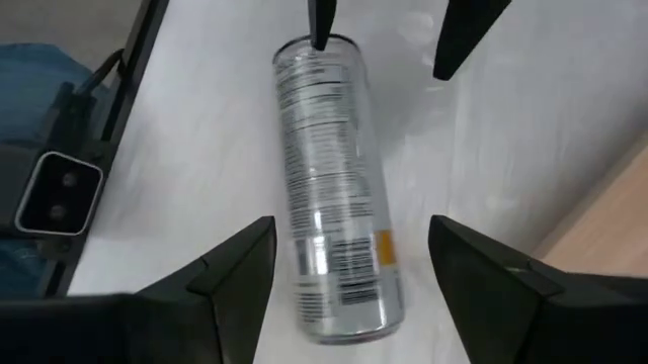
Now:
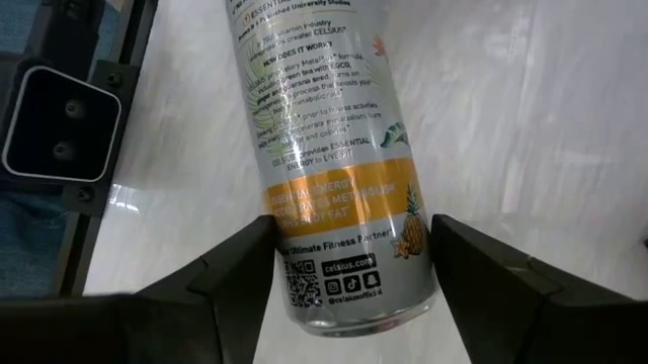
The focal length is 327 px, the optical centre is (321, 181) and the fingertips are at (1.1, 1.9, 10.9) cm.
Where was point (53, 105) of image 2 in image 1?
[55, 178]
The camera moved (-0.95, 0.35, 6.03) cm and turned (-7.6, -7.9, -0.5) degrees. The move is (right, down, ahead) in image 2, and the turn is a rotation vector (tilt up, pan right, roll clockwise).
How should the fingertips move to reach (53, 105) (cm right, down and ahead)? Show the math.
Match in image 1: (55, 178)
Lens distortion: small
With the camera's turn undone = (55, 178) rotated by (7.6, 7.9, 0.5) degrees = (121, 135)
Shift in x = 121 − 53 = 68 px
Pixels from centre = 121 − 321 = -200 px
Depth = (focal length × move right − pixels from centre × move ahead) / shift = (327 × (-0.95) − (-200) × 6.03) / 68 = (-310.65 − (-1206)) / 68 = 895.35 / 68 = 13.2 cm
Right of the camera ≈ -11.0 cm
Down from the camera ≈ -3.1 cm
From the fingertips = (right, down, depth) − fingertips = (-11.0, -3.1, 13.2) − (1.1, 1.9, 10.9) = (-12.1, -5.0, 2.3) cm
Would the fingertips close on that exact spot? no
